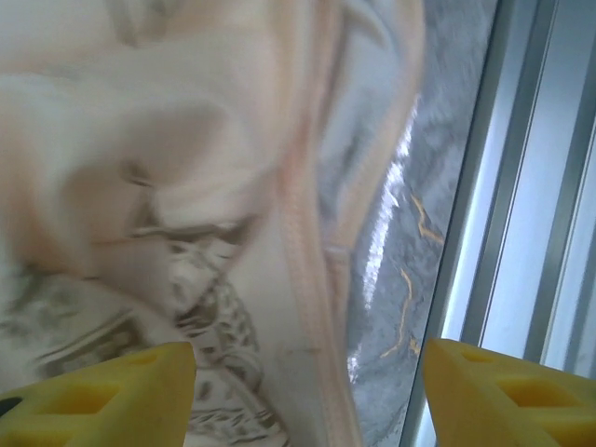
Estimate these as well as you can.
Estimate the distance between the camera and pixel x=94, y=402. 0.073 m
I want to know how far pixel x=206, y=298 is from the camera. 0.116 m
Depth of pixel x=25, y=289 from the viewer? 0.105 m
What's the distance to pixel x=286, y=86 from the camera position? 0.116 m
Find the distance between pixel x=216, y=235 and the camera. 0.114 m
What's the camera depth reading for pixel x=68, y=332? 0.107 m
